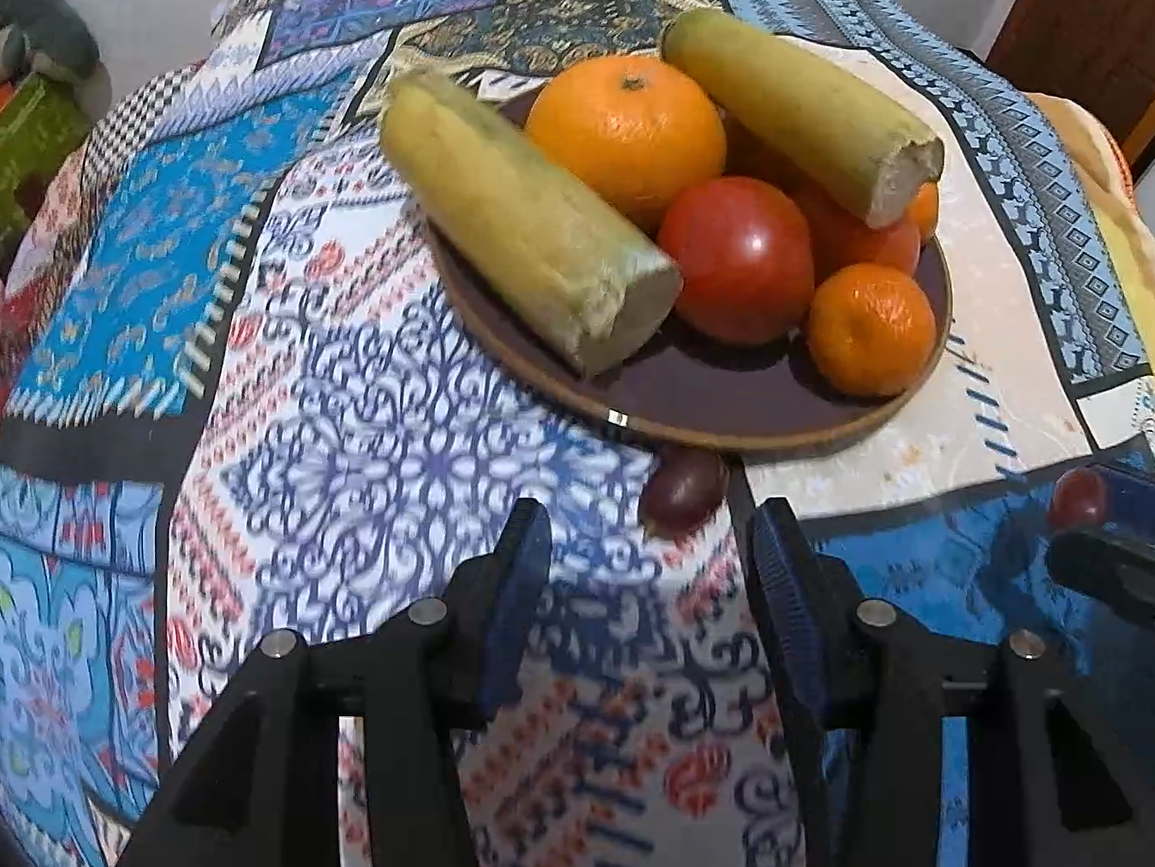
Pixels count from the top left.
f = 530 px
<question>I'd like to know the width of the dark red grape located at (684, 490). I need it in centimeters.</question>
<answer>Roughly 1.9 centimeters.</answer>
<question>From the camera, how far is the dark brown plate located at (738, 416) (centimeters)?</question>
<answer>Roughly 14.2 centimeters from the viewpoint.</answer>
<question>Roughly how far is the dark red grape located at (684, 490) from the dark brown plate located at (738, 416) in the actual scene (centimeters)?</question>
<answer>They're about 2.9 centimeters apart.</answer>
